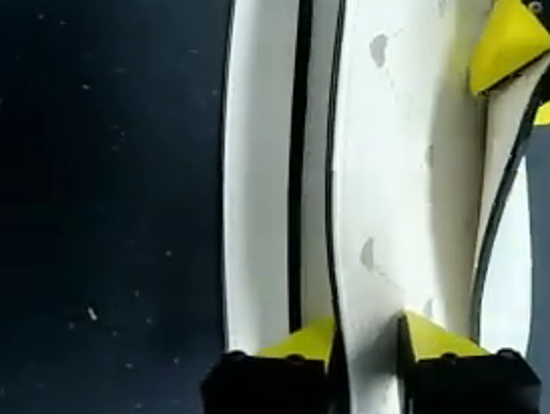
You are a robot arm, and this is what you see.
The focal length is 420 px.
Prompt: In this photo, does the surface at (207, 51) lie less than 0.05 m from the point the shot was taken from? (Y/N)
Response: N

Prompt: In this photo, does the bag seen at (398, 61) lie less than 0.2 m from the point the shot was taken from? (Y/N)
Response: Y

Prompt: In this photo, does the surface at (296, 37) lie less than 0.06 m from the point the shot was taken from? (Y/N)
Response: N

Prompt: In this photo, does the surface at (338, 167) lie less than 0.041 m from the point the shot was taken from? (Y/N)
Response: N

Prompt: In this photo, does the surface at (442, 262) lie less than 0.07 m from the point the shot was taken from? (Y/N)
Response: N

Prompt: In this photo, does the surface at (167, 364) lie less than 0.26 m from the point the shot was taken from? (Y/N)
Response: Y

